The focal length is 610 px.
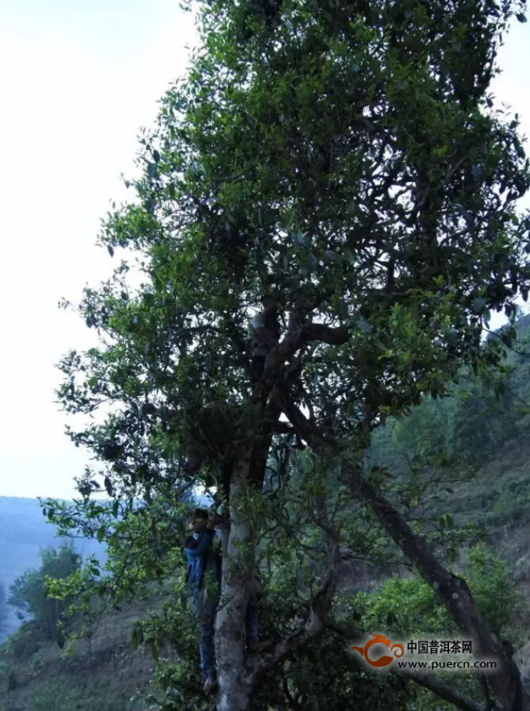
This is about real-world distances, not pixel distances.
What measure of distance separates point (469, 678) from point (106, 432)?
30.1 ft

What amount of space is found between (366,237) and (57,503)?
3.70 m

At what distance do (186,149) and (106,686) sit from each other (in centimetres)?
3106

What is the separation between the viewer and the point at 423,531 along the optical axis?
6.36 m

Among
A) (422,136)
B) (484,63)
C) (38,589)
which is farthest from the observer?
(38,589)

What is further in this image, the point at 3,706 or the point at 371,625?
the point at 3,706

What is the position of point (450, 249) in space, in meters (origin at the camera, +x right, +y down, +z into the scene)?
(1.62, -0.92, 5.28)

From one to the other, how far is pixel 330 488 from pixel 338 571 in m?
0.68

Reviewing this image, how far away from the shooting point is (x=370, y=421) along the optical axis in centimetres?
509

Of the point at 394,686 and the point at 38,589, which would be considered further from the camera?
the point at 38,589

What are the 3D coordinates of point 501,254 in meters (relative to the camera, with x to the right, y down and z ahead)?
(1.95, -0.83, 4.99)

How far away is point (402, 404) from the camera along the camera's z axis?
4.48 m

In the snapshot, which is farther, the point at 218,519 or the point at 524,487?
the point at 524,487

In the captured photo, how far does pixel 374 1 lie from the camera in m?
5.75

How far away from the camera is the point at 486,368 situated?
463cm

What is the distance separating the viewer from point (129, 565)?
18.4 ft

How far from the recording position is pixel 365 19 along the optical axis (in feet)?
18.9

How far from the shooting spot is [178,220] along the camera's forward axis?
20.5 ft

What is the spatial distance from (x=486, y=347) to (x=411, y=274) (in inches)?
38.8

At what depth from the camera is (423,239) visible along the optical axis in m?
5.62

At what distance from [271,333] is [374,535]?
7.41 feet

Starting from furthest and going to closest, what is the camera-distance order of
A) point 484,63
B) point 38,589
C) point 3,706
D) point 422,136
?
point 38,589, point 3,706, point 484,63, point 422,136

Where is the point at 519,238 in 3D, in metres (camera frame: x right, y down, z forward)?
(2.19, -1.01, 5.21)
